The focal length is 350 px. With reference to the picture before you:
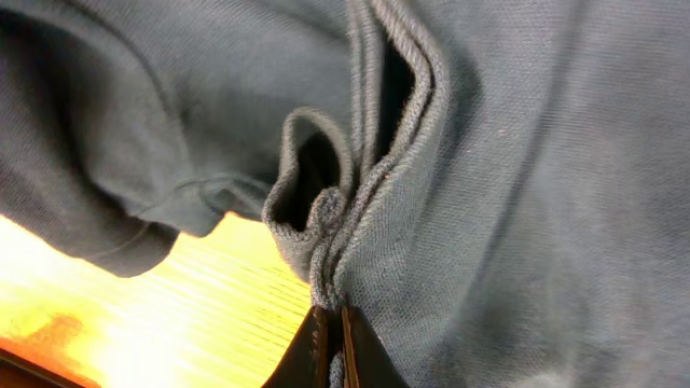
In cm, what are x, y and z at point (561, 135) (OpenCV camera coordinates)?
(8.3, -2.2, 13.2)

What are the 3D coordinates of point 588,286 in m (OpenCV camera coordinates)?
(0.111, 0.042, 0.155)

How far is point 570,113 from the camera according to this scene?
127mm

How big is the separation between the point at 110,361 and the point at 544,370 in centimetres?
31.5

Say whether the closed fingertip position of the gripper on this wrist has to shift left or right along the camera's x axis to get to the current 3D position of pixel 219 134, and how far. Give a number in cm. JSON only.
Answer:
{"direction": "left", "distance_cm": 4.8}

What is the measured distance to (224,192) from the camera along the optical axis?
135 millimetres

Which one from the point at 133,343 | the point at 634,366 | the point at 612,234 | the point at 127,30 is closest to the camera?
the point at 127,30

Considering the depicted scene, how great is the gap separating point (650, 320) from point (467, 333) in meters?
0.08

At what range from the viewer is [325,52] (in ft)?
0.41

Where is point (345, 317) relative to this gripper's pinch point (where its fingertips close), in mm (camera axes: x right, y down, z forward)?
(1, -6, -13)

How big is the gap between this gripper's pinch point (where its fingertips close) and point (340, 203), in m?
0.04

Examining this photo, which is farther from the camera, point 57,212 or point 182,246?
point 182,246

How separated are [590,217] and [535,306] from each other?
52mm

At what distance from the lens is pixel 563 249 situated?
0.15m

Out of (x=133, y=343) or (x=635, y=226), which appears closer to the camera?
(x=635, y=226)

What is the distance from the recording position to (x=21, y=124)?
0.396ft

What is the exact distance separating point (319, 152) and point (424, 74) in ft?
0.15

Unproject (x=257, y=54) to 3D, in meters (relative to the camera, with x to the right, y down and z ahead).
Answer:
(-0.031, -0.051, 0.127)

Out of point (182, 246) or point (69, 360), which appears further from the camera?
point (69, 360)

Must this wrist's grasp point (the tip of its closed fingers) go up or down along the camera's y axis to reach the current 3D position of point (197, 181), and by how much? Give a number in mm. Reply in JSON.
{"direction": "up", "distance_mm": 39}

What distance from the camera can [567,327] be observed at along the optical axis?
0.547 ft

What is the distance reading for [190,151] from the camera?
0.439ft

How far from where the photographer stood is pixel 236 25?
12.2cm

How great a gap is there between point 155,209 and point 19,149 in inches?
1.95

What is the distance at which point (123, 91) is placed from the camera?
0.13 meters

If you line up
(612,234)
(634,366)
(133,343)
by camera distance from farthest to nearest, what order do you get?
(133,343) → (634,366) → (612,234)

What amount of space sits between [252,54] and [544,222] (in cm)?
13.8
